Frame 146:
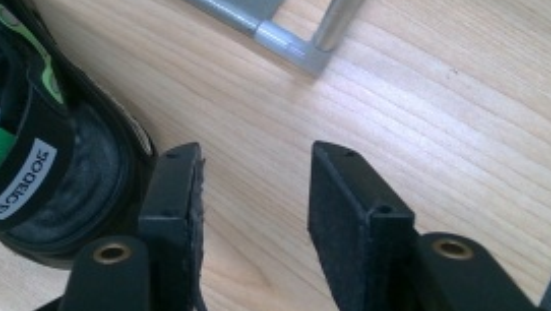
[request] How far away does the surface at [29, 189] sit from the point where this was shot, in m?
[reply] Depth: 0.12m.
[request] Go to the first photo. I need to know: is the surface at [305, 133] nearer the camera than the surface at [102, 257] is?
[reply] no
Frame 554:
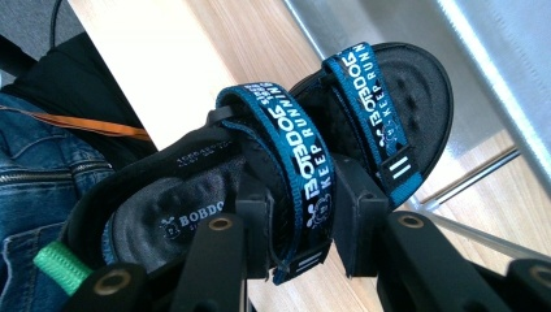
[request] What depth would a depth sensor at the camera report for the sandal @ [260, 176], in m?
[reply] About 0.09m.
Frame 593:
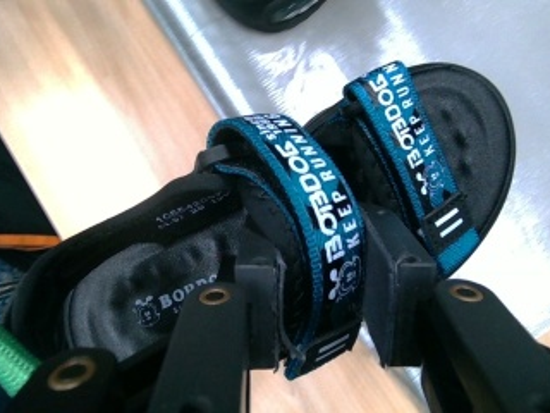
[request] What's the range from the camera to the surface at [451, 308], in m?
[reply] Looks like 0.07m.
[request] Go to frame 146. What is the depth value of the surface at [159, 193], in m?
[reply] It's 0.08m away.
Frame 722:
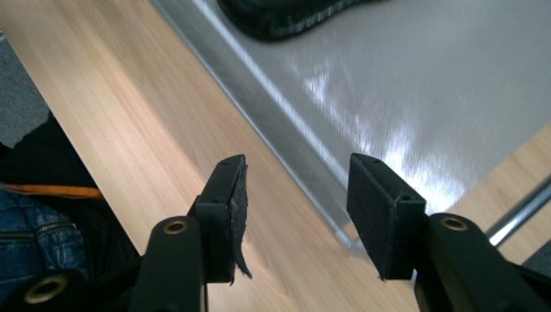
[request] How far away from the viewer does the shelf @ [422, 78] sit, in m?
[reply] About 0.38m.
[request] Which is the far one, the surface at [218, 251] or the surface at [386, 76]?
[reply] The surface at [386, 76] is more distant.
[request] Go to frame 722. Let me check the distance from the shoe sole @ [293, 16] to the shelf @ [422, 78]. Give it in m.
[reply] I'd say 0.20m.
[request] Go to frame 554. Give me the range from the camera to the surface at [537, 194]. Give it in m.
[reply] The depth is 0.32m.
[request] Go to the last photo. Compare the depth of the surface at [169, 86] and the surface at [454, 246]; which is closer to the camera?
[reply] It's the surface at [454, 246].
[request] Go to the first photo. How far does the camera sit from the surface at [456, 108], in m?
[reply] 0.21m from the camera.
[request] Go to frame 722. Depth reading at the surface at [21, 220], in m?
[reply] The depth is 0.36m.
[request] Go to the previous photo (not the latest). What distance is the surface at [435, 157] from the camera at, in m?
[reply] 0.10m from the camera.
